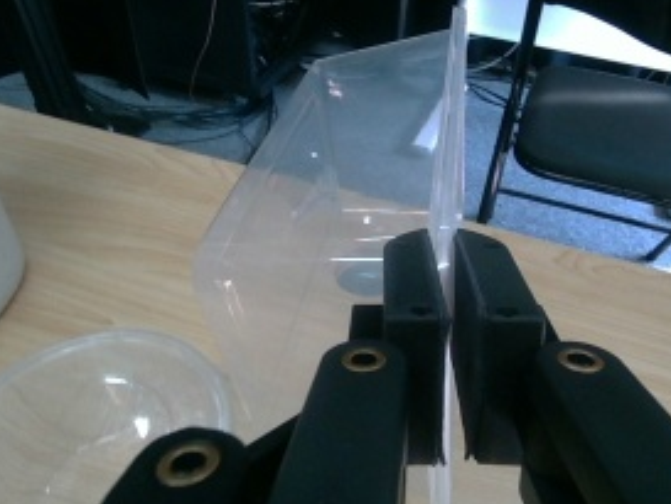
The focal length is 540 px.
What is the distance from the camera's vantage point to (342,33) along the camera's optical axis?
1.960 metres

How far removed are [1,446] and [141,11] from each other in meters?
1.408

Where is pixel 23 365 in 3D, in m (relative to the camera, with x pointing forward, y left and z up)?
(0.259, 0.142, -0.052)

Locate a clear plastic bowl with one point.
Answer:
(70,438)

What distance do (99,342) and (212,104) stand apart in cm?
157.1

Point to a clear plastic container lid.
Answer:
(342, 190)

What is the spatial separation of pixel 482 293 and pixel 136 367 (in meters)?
0.236

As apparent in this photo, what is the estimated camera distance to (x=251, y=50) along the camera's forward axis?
5.240 ft

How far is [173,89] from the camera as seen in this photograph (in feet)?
5.565

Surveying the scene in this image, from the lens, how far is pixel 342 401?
0.209 feet

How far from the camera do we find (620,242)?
50.57 inches

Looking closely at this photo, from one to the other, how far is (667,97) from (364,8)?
105.8 cm

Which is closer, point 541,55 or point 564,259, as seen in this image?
point 564,259

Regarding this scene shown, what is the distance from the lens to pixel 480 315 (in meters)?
0.075

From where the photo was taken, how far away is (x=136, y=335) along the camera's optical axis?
26.9 centimetres

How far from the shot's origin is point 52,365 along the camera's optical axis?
26.2cm

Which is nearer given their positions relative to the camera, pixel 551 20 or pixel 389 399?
pixel 389 399

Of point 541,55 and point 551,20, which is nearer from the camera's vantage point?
point 551,20

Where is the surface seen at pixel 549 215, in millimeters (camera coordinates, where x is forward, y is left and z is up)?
(1355, -562, 97)
